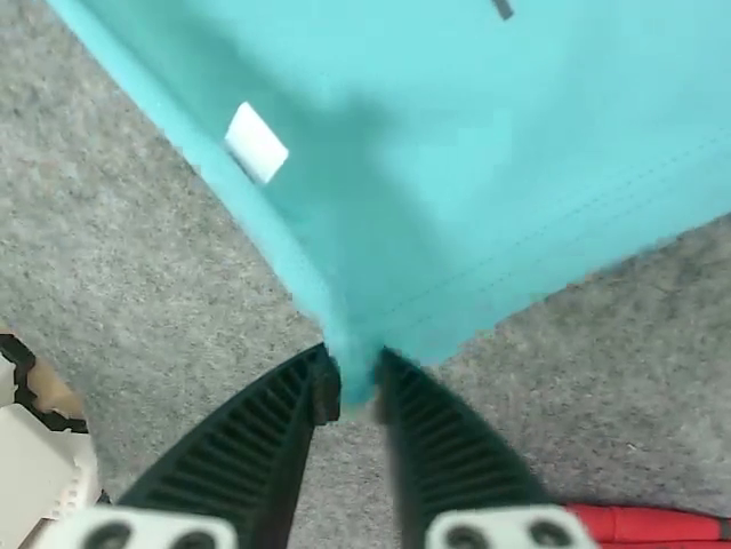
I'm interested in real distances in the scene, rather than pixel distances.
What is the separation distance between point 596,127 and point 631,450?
0.401 ft

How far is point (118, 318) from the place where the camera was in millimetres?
199

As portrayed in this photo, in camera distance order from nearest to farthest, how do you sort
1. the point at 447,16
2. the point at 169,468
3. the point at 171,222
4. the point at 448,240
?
the point at 169,468 → the point at 447,16 → the point at 448,240 → the point at 171,222

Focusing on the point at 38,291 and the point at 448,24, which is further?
the point at 38,291

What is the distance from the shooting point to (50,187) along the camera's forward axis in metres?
0.175

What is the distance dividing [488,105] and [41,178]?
14.8cm

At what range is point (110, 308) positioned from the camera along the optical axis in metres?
0.198

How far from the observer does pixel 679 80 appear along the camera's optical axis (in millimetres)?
123

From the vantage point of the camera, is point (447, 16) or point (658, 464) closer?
point (447, 16)

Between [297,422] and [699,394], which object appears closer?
[297,422]

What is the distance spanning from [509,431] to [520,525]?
126 mm

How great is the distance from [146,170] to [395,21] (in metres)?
0.093

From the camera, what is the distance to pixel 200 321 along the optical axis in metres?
0.193

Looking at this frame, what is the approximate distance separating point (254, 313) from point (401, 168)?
81 millimetres

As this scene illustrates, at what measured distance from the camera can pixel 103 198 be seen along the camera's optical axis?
0.571ft

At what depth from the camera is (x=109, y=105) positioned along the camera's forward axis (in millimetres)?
156

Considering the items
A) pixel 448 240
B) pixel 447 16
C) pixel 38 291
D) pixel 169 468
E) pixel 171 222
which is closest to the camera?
pixel 169 468

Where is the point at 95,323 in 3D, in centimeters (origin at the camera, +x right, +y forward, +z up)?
(-11.0, 20.2, -1.9)

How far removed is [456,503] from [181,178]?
0.427 feet

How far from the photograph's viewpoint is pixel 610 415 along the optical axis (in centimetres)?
18.1

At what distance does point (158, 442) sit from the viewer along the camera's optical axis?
9.04 inches

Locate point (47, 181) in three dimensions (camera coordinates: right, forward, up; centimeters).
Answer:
(-11.1, 17.4, 3.2)

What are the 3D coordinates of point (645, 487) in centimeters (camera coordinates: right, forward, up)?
(10.2, 19.5, -8.0)
